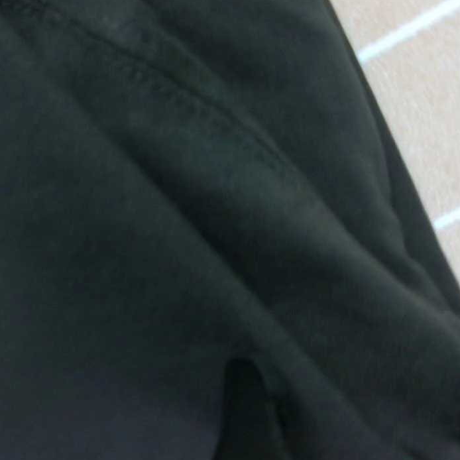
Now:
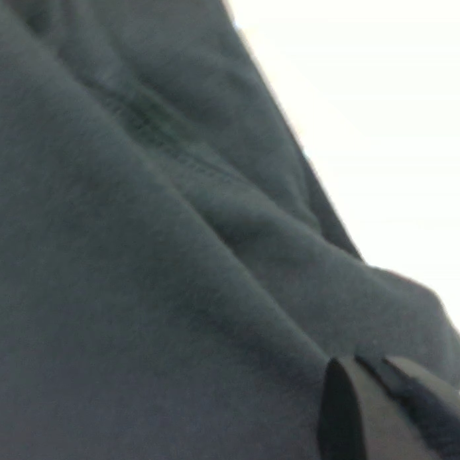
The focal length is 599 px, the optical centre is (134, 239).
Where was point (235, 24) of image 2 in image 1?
out of view
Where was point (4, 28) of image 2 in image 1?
out of view
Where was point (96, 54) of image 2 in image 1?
out of view
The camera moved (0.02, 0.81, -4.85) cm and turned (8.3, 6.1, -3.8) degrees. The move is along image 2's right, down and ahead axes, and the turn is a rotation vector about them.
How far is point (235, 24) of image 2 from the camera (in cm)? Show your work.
Same point in image 1: out of view, so can't triangulate
Estimated depth ≈ 18.6 cm
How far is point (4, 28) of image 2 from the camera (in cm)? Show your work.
Same point in image 1: out of view, so can't triangulate
Estimated depth ≈ 16.8 cm
